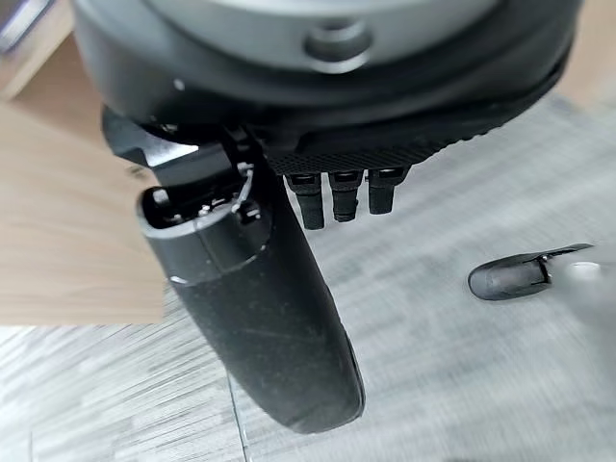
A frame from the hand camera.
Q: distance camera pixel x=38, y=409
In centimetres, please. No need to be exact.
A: About 108 cm.
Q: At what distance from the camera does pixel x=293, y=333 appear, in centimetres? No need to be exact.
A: Somewhere near 8 cm.
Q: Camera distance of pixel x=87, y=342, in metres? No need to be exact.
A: Somewhere near 1.02 m.
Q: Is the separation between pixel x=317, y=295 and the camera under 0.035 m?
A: no
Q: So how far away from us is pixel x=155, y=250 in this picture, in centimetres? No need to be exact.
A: It's about 6 cm away.
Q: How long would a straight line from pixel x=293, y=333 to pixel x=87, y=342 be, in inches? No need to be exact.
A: Roughly 50 in in a straight line.
